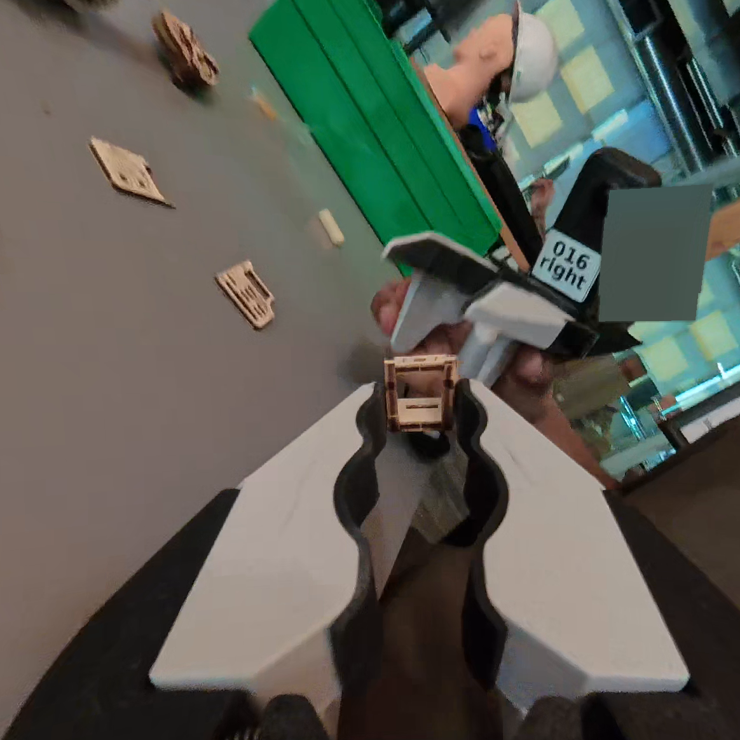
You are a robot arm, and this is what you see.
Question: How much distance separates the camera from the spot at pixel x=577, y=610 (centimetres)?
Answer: 6.5

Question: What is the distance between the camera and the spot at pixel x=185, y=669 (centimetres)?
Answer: 6.3

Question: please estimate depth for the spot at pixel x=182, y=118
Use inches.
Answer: 12.4

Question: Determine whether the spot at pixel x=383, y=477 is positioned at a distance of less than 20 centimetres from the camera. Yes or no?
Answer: no

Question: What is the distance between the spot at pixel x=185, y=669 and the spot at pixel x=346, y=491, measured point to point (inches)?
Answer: 1.6

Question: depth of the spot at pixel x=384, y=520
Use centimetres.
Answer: 25.2

